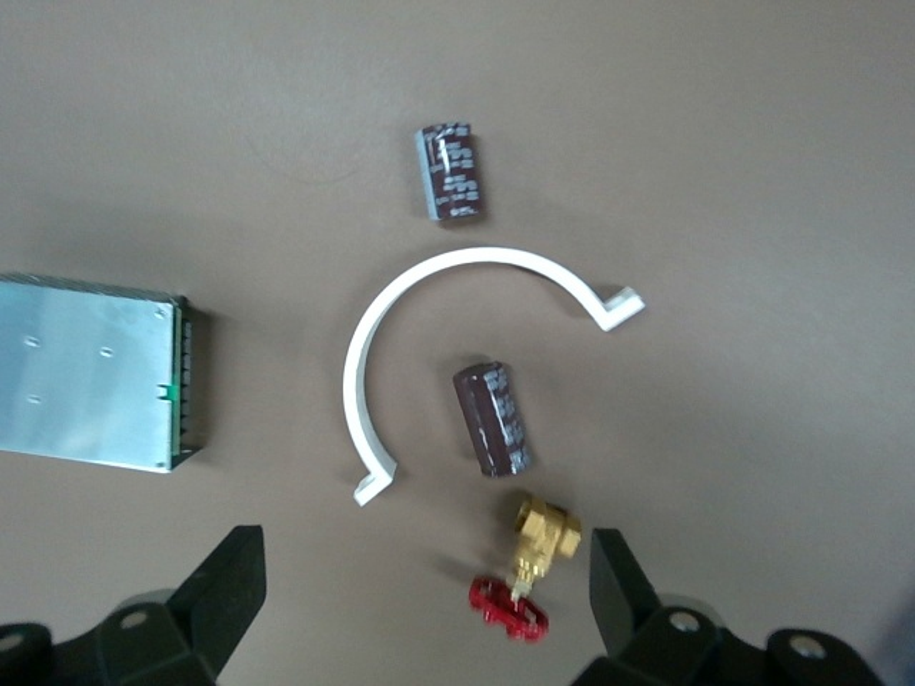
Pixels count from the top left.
hand lateral shift for the white curved bracket = Right by 90 millimetres
the dark brown electrolytic capacitor at x=481, y=385 from gripper fingertips = 150 millimetres
jaw tips to the white curved bracket forward along the gripper's axis = 139 millimetres
